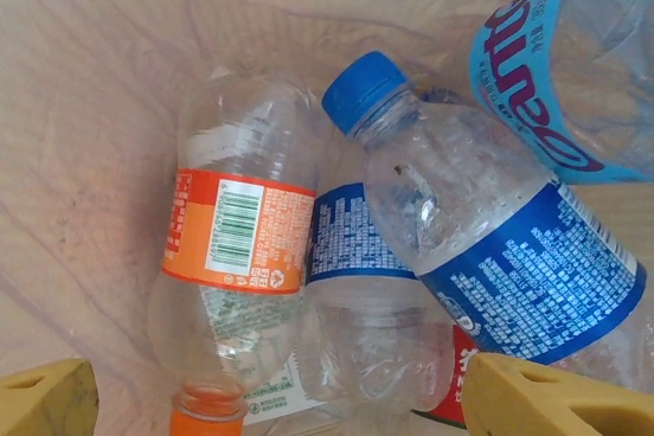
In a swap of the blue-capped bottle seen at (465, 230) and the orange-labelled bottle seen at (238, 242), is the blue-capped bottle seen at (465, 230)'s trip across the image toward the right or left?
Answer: Left.
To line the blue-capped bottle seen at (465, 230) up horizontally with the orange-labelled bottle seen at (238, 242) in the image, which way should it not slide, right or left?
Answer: Right.
